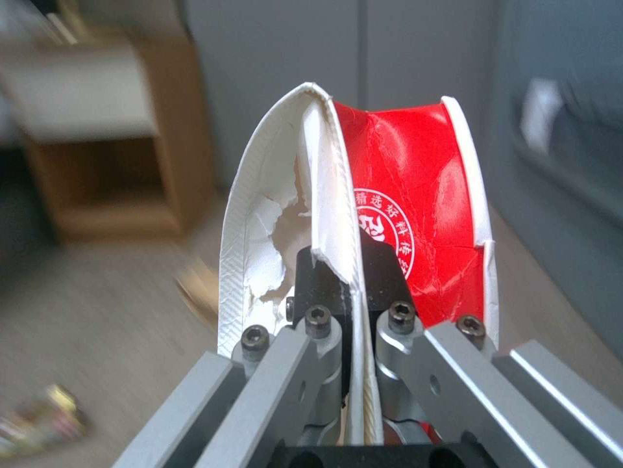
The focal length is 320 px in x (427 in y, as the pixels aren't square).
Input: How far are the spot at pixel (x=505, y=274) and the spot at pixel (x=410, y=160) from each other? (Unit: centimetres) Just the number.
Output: 62.5
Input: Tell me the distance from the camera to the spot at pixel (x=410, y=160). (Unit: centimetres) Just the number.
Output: 16.9
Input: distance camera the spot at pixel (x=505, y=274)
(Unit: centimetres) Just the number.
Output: 67.0
